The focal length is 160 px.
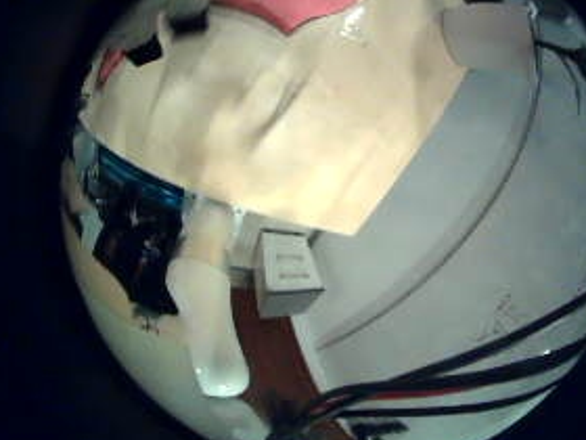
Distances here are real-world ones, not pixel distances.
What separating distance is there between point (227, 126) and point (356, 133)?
214 millimetres

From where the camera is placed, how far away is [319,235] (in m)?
1.32

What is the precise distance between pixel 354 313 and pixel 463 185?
36.90 inches

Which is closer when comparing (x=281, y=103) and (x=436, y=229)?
(x=281, y=103)

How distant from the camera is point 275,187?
28.5 centimetres

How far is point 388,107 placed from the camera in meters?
0.20

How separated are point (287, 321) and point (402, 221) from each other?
1.24 meters

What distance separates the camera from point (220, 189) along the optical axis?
0.27m

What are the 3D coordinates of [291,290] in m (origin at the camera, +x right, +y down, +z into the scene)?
(-0.024, 0.451, 1.018)

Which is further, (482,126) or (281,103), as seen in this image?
(482,126)

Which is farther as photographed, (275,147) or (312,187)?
(312,187)

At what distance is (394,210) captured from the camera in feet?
2.36

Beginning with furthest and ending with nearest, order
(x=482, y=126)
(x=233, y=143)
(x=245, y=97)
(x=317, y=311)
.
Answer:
1. (x=317, y=311)
2. (x=482, y=126)
3. (x=233, y=143)
4. (x=245, y=97)

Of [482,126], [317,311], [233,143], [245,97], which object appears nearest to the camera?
[245,97]

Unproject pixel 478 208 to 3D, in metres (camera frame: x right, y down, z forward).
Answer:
(0.714, 0.002, 0.338)

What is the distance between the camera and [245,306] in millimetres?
1422

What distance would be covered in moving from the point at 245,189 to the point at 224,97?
15.1cm

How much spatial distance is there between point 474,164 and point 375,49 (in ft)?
2.22

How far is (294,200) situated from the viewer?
309 mm

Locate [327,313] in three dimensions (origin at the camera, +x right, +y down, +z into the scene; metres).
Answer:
(0.211, 0.703, 1.101)

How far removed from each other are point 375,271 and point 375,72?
89.5 centimetres

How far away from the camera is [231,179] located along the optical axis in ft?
0.86

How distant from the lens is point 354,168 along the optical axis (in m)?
0.28
